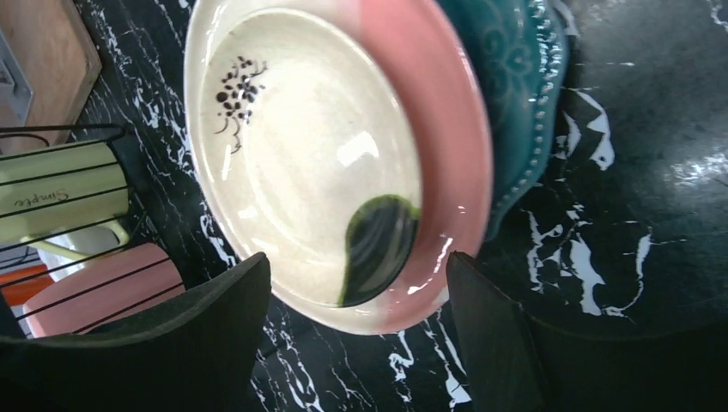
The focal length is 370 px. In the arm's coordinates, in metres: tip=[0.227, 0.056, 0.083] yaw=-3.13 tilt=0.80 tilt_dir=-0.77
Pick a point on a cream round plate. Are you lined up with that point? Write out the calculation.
Cream round plate: pixel (306, 158)
Going straight down, the gripper lands at: (389, 238)
Error right in the image ≈ -0.061 m
Error up in the image ≈ 0.027 m
Image right, in the arm's axes = (cos(yaw), sin(yaw)) = (cos(-3.13), sin(-3.13)) = (-1.000, -0.012)
Image up, in the arm's axes = (-sin(yaw), cos(yaw)) = (0.012, -1.000)
Move = error right · image right + error up · image up = -0.061 · (-1.000, -0.012) + 0.027 · (0.012, -1.000) = (0.061, -0.026) m
Goal = tip + move = (0.227, 0.056) + (0.061, -0.026) = (0.288, 0.030) m
Length of the move = √(0.061² + (-0.026)²) = 0.066 m
Lined up (within 0.02 m)? 0.066 ≥ 0.02, so no
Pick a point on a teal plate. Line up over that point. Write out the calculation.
Teal plate: pixel (509, 29)
Going straight down, the gripper lands at: (389, 238)
Error right in the image ≈ 0.034 m
Error up in the image ≈ 0.085 m
Image right, in the arm's axes = (cos(yaw), sin(yaw)) = (cos(-3.13), sin(-3.13)) = (-1.000, -0.012)
Image up, in the arm's axes = (-sin(yaw), cos(yaw)) = (0.012, -1.000)
Move = error right · image right + error up · image up = 0.034 · (-1.000, -0.012) + 0.085 · (0.012, -1.000) = (-0.033, -0.085) m
Goal = tip + move = (0.227, 0.056) + (-0.033, -0.085) = (0.194, -0.029) m
Length of the move = √((-0.033)² + (-0.085)²) = 0.091 m
Lined up before moving (within 0.02 m)? 0.091 ≥ 0.02, so no
